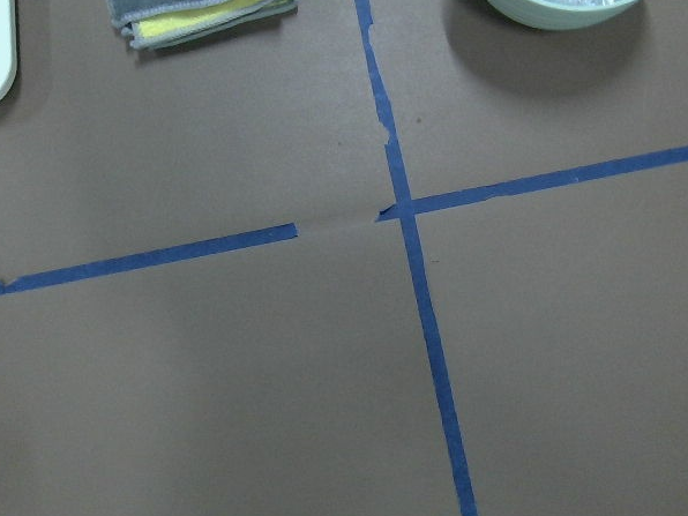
Say the depth of point [480, 165]. A rough figure will do. Tell me briefly.
About 35 cm from the camera.
camera to point [622, 364] distance pls
A rough figure will do. Tell me briefly.
Somewhere near 33 cm.
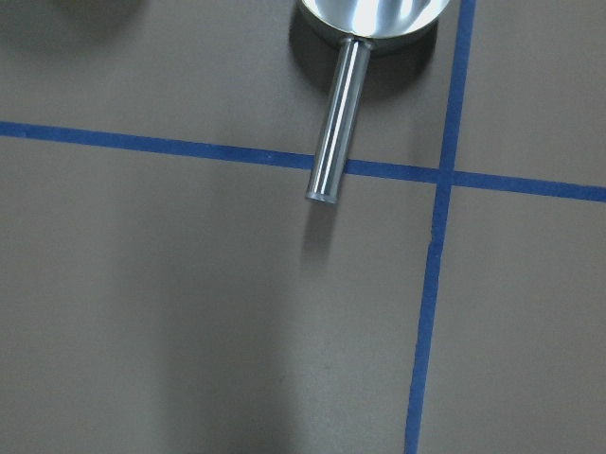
Say the depth of point [245, 44]. A rough figure will do. Tell me briefly.
About 29 cm from the camera.
camera to point [62, 345] distance pls
A rough figure will do. Tell me briefly.
Somewhere near 30 cm.
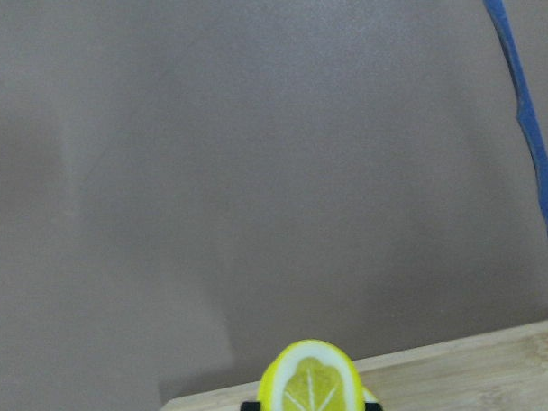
Say the depth of point [251, 285]. A rough figure will do. Tell me briefly.
About 22 cm from the camera.
camera to point [491, 40] distance pls
A rough figure will do. Tell me briefly.
Somewhere near 22 cm.
